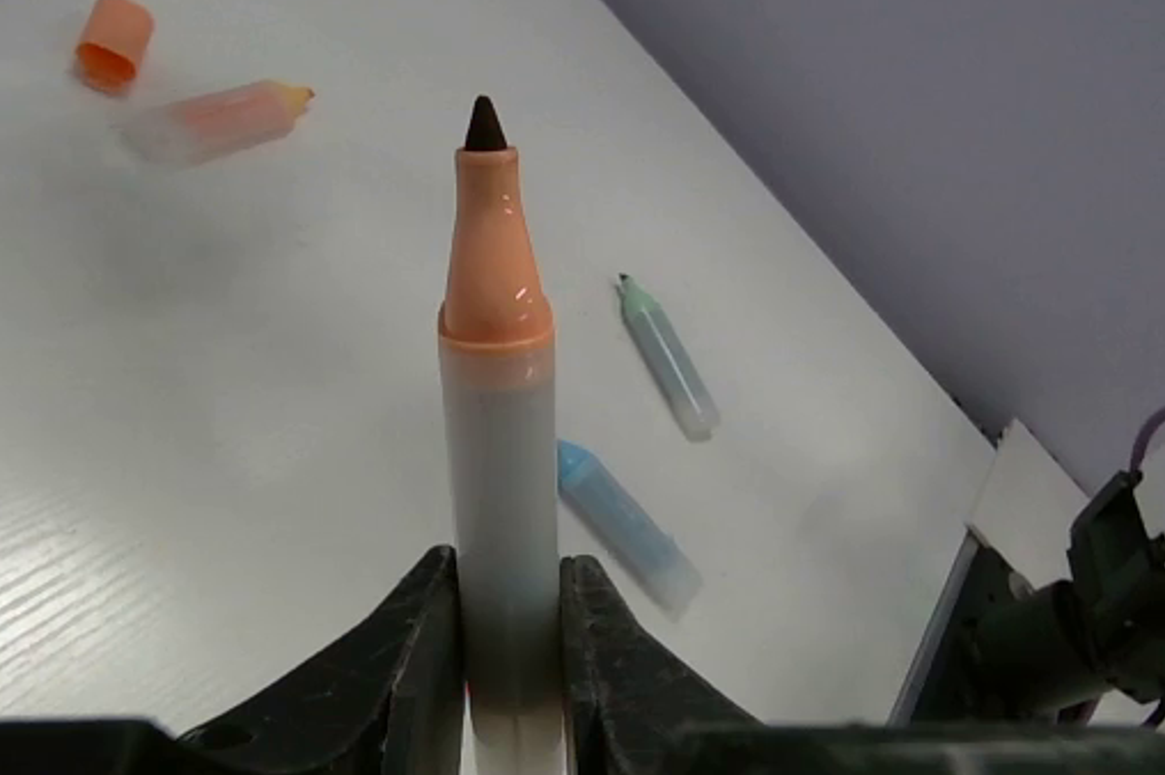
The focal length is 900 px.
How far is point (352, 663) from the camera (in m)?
0.095
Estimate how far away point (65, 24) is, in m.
0.381
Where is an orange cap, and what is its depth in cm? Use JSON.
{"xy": [118, 28], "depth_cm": 37.3}
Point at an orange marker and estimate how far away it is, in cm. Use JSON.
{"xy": [494, 326], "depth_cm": 10.4}
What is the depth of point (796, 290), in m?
0.639
